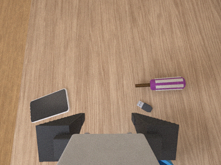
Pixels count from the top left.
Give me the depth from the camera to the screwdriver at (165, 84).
0.214 meters.
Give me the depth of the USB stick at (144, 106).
0.234 meters.
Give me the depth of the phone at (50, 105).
0.312 meters.
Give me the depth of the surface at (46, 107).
0.315 meters.
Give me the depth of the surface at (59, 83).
0.329 meters.
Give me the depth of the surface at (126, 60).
0.275 meters.
